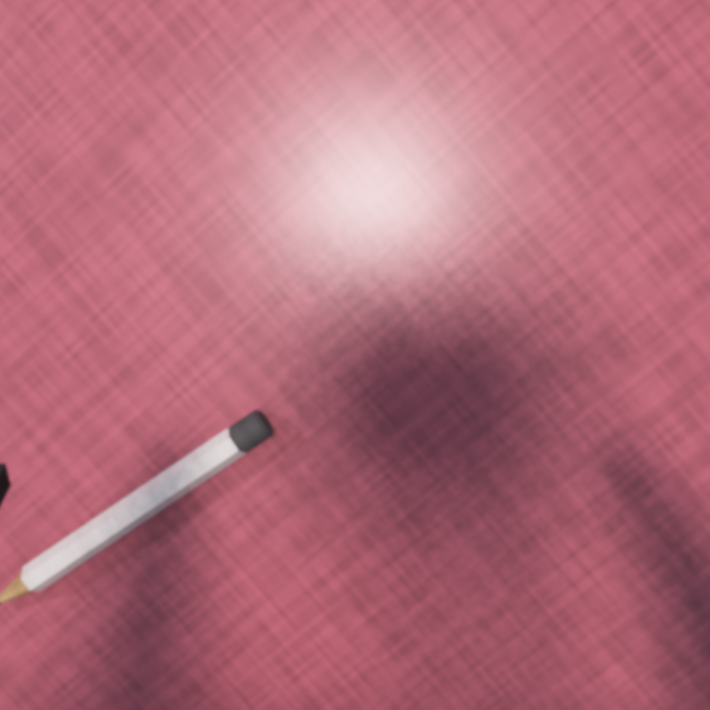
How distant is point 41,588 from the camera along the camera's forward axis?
0.829 feet

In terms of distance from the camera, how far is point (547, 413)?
24.4 cm

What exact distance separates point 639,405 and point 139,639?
0.187m

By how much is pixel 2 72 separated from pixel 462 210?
155 millimetres

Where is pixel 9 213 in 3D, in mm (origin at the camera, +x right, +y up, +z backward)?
(-114, 47, -244)

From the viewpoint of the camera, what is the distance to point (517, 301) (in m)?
0.240

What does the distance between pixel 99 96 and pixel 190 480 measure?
12.8 cm

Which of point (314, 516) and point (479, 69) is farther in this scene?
point (314, 516)

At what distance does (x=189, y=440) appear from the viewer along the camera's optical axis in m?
0.251

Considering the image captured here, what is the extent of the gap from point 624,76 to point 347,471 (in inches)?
5.97

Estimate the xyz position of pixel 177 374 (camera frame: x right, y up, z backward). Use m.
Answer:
(-0.059, -0.007, -0.248)

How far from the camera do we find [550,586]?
0.826 ft

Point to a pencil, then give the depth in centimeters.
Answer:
(139, 505), 24.4 centimeters

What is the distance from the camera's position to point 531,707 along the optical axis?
0.845 ft

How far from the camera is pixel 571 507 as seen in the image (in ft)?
0.814

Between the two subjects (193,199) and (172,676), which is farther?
(172,676)

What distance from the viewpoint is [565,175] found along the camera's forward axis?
9.24 inches

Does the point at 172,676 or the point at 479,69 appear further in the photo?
the point at 172,676
